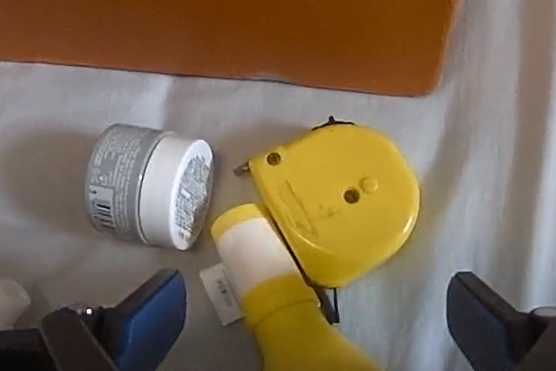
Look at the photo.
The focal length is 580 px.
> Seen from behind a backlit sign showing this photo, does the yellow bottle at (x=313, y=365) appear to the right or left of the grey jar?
left
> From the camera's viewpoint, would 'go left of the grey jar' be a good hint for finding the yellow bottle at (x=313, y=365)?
no
